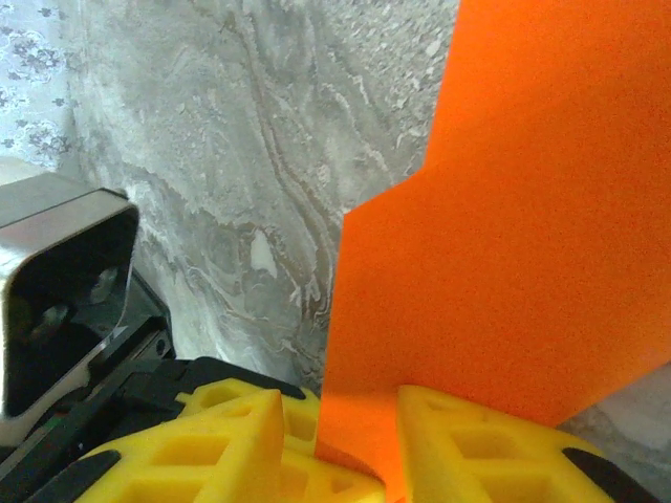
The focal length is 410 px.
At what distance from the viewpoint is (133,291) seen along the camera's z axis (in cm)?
32.9

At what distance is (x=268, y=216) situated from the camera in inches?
6.07

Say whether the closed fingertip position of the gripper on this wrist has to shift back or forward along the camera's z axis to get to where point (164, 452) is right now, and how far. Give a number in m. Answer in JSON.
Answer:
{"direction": "back", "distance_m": 0.027}

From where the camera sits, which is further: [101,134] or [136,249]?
[101,134]

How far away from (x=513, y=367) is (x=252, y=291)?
0.411 feet

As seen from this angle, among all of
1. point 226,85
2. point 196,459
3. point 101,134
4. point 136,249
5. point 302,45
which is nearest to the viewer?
point 196,459

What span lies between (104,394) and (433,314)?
100mm

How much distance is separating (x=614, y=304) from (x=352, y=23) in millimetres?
88

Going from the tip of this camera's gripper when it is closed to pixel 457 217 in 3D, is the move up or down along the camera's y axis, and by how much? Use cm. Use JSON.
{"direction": "up", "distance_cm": 4.1}

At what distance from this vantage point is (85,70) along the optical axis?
0.431 metres

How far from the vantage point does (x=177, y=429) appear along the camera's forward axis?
0.071m

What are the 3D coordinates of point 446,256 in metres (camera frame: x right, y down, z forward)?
(0.019, 0.001, 0.072)

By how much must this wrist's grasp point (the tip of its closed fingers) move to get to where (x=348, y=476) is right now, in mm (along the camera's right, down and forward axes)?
(2, 27, 19)

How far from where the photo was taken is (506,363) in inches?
2.77

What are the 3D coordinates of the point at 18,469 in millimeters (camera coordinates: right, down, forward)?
(-75, 51, 96)

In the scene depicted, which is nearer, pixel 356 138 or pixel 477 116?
pixel 477 116

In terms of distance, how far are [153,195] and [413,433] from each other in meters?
0.261

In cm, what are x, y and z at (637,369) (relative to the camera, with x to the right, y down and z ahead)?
(4.7, 1.8, 6.3)

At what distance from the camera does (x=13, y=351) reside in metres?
0.078

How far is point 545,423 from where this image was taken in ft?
0.237

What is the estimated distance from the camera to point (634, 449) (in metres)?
0.067

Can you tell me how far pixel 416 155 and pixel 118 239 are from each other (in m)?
0.075

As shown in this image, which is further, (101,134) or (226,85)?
(101,134)

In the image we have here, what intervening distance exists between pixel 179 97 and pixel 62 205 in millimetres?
146

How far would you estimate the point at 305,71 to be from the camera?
0.123 m

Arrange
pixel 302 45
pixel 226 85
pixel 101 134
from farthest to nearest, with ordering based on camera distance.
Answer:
pixel 101 134 > pixel 226 85 > pixel 302 45

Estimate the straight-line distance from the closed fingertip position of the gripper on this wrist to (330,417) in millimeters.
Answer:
17
